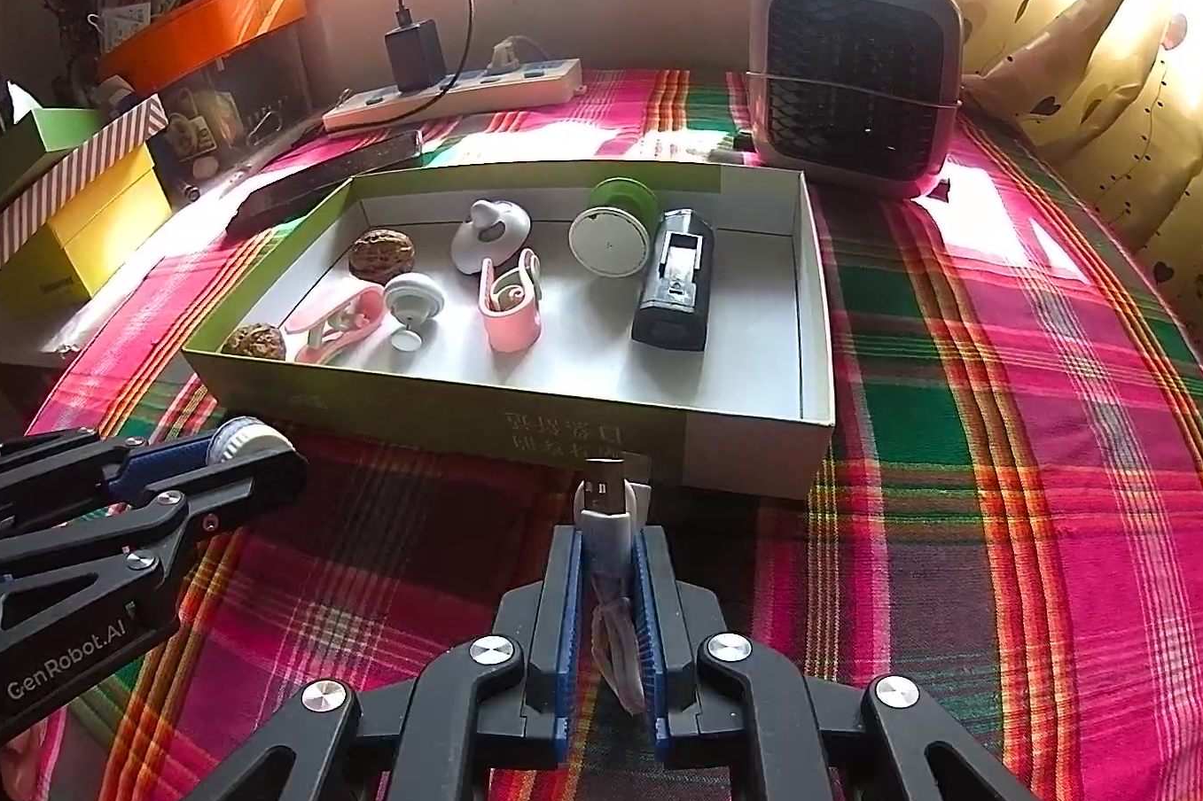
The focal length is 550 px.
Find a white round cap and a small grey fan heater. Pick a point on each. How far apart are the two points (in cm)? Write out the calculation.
White round cap: pixel (606, 237), depth ~ 21.3 cm
Small grey fan heater: pixel (853, 58), depth ~ 21.2 cm
Offset in the image plane ~ 16.5 cm
Depth offset = 21.3 - 21.2 = 0.1 cm
Distance = sqrt(offset in the image plane**2 + depth offset**2) = sqrt(16.5**2 + 0.1**2) = 16.5 cm
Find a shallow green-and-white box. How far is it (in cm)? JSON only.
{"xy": [760, 430], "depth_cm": 13.2}
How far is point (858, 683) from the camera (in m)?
0.12
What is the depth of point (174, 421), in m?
0.20
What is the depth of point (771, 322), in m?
0.20
